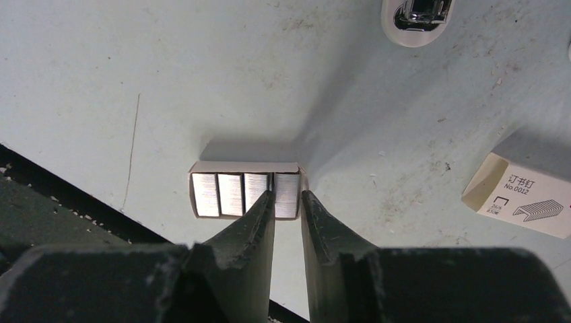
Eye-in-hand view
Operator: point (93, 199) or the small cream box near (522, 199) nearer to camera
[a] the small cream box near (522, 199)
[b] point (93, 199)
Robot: [a]
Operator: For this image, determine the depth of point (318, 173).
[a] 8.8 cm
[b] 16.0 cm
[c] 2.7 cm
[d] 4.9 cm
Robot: [b]
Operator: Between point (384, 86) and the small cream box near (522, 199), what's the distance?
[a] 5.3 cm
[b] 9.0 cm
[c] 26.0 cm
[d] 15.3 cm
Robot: [b]
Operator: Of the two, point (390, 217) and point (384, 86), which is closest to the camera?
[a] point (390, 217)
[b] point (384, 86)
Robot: [b]
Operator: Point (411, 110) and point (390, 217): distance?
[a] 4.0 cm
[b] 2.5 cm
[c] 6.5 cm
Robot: [c]
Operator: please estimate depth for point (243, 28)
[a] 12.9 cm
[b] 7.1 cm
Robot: [a]
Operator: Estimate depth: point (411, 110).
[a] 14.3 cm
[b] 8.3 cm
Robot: [a]
